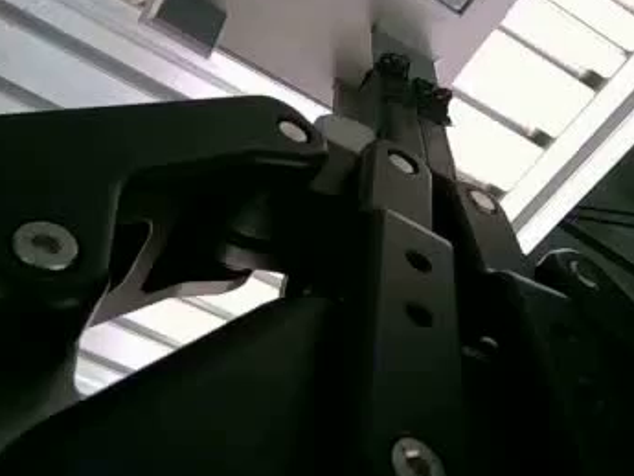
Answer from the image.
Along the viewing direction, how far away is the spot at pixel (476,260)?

112 mm.

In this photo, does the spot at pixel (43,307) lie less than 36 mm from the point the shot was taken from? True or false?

False.

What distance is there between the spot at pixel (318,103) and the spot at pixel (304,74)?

21 mm.

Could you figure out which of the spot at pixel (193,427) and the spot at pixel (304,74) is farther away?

The spot at pixel (304,74).

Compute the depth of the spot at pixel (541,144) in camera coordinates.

375 mm.

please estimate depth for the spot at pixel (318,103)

365 mm.

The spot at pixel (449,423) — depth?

72 mm.

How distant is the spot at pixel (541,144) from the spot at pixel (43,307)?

341 mm.

